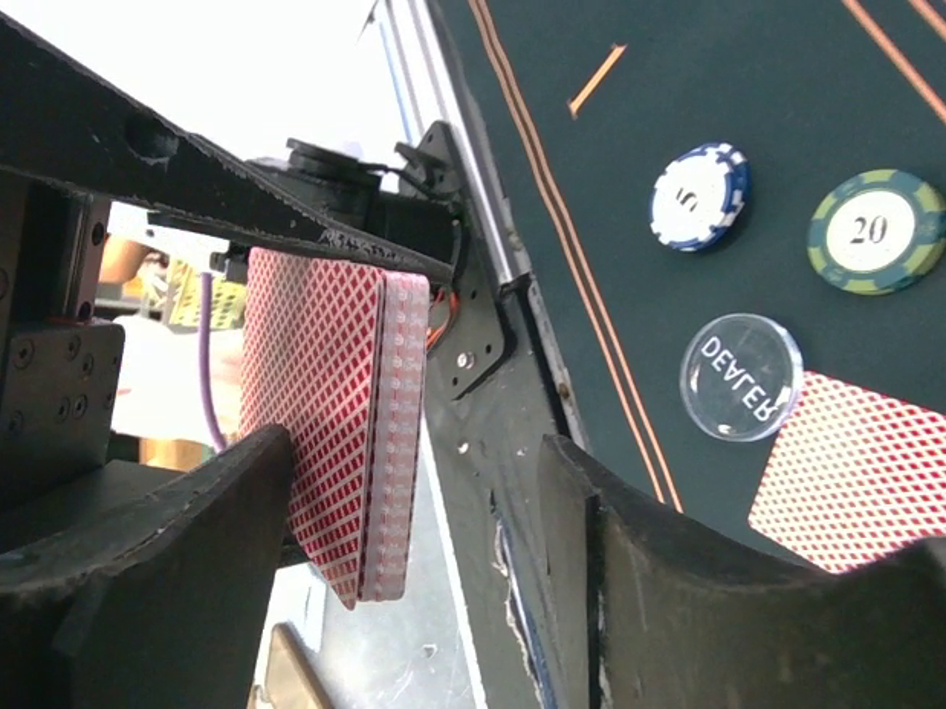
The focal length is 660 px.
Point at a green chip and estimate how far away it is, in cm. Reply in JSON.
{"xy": [881, 222], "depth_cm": 21.1}
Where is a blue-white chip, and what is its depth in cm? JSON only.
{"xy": [700, 190], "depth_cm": 26.6}
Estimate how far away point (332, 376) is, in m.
0.13
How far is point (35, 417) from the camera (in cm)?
14.0
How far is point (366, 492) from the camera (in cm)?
11.6
